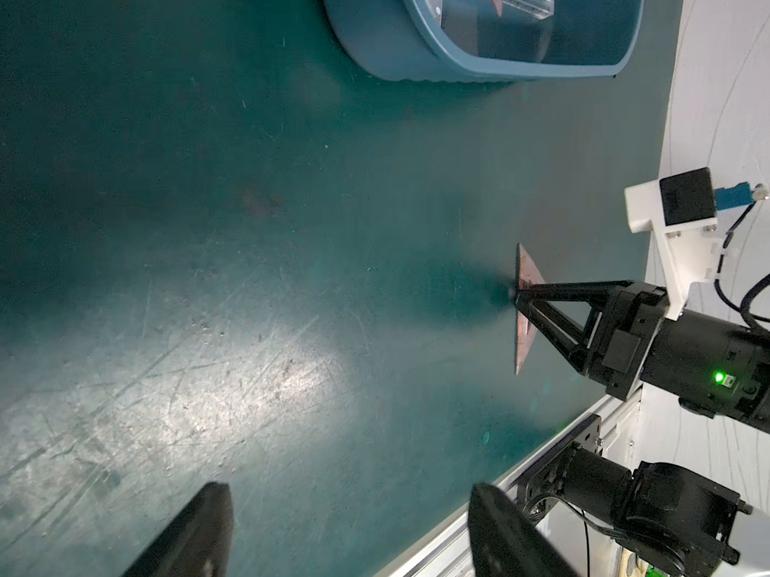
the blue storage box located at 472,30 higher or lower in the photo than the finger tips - Higher.
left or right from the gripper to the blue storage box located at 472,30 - Right.
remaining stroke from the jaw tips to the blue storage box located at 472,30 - 23.4 cm.
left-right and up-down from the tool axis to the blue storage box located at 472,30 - Right: 8.1 cm and up: 12.7 cm.
